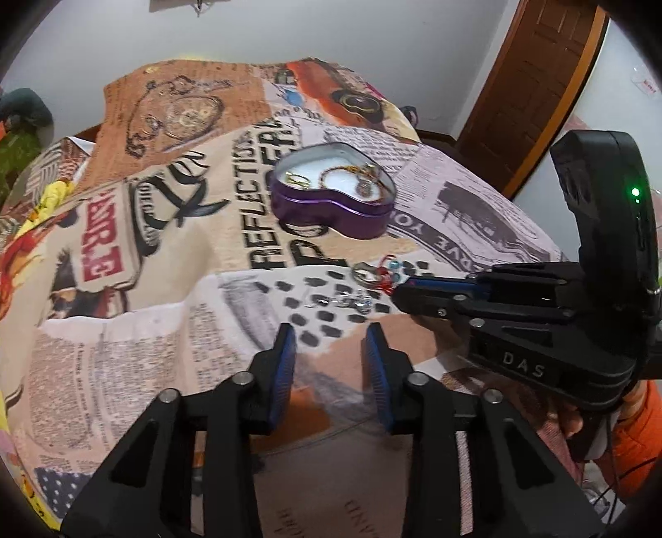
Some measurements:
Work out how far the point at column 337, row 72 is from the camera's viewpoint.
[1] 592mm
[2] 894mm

1

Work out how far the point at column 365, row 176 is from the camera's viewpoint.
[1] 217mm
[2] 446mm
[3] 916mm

1

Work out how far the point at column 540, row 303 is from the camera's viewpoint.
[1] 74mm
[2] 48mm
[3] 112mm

3

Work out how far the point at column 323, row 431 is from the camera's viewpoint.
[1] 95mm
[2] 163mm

1

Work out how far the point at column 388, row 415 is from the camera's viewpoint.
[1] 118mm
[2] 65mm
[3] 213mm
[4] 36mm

2

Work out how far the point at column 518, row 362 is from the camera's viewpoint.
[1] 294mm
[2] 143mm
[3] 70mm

3

